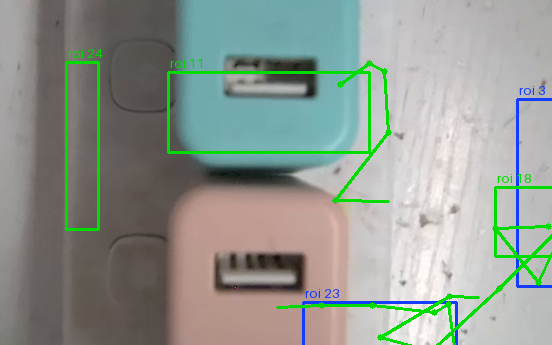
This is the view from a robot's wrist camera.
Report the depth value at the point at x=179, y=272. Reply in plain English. The distance from the camera to the point at x=179, y=272 comes out to 6.7 cm.
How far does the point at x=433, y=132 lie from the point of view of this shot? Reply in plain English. Along the camera's viewing axis, the point at x=433, y=132 is 14.8 cm out.
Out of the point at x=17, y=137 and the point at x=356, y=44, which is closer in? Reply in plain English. Between the point at x=17, y=137 and the point at x=356, y=44, the one closer to the camera is the point at x=356, y=44.
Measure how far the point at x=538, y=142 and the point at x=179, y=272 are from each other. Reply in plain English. The estimated distance from the point at x=179, y=272 to the point at x=538, y=142 is 12.9 cm.
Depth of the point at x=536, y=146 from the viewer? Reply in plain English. The camera sees the point at x=536, y=146 at a depth of 15.3 cm.
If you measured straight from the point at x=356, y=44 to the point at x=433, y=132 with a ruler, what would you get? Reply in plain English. From the point at x=356, y=44 to the point at x=433, y=132 it is 8.5 cm.
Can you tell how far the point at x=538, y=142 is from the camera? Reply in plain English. The point at x=538, y=142 is at a depth of 15.3 cm.
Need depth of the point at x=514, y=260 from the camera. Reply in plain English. The point at x=514, y=260 is at a depth of 15.3 cm.
